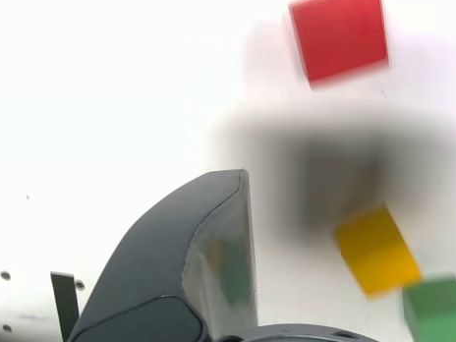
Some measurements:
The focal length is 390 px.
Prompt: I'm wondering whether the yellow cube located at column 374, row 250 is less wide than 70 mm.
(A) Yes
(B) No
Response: A

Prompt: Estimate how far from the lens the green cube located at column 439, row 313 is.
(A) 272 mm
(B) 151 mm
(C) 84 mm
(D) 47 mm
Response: A

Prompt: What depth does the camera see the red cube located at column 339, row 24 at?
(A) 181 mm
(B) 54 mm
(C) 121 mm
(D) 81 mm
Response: A

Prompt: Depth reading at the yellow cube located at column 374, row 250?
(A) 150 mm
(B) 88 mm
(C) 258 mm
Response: C

